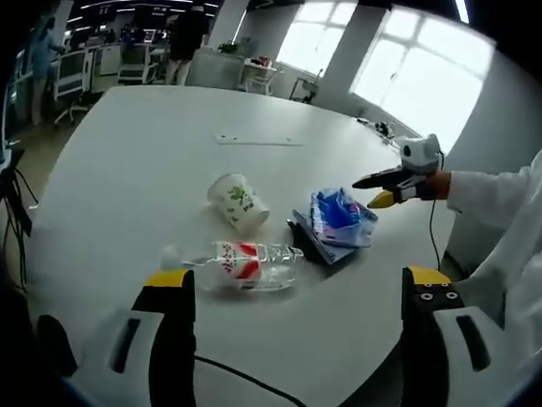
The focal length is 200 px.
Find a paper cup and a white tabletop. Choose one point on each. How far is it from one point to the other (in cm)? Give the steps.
Paper cup: pixel (238, 202), depth ≈ 27.1 cm
White tabletop: pixel (133, 149), depth ≈ 32.3 cm
Offset in the image plane ≈ 30.3 cm
Depth offset = 32.3 − 27.1 = 5.2 cm
Straight-line distance = √(offset in the image plane² + depth offset²) = √(30.3² + 5.2²) = 30.7 cm
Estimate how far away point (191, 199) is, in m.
0.302
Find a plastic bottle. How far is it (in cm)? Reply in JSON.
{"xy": [238, 263], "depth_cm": 19.4}
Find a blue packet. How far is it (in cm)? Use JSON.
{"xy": [342, 217], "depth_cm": 33.5}
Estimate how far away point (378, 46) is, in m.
2.260
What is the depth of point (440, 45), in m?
1.564
